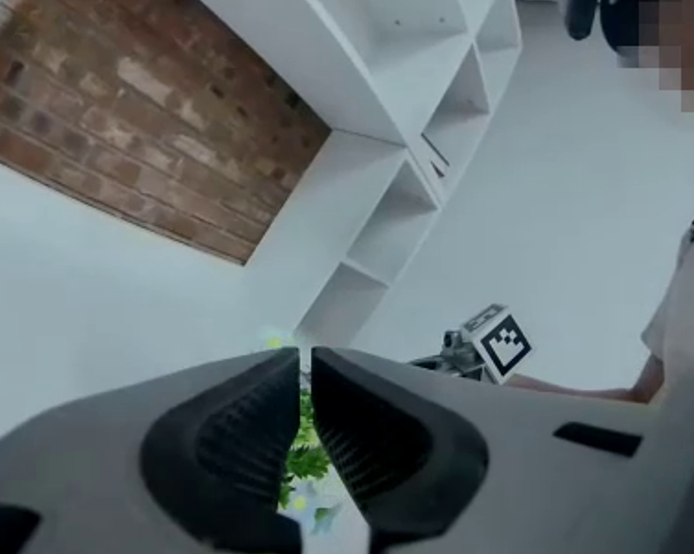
Operator: From the camera's point of view, which is nearer: the point at (183, 264) or the point at (126, 115)?
Robot: the point at (126, 115)
Operator: Give the depth of the point at (284, 264) relative to the camera.
Robot: 23.9 inches
Operator: Tell me which of the point at (223, 56) and the point at (380, 306) is more distant from the lens.
Robot: the point at (380, 306)
Operator: What's the camera's distance to the point at (262, 197)?
Robot: 27.3 inches
Operator: Need depth of the point at (219, 67) from the camera.
Robot: 16.9 inches
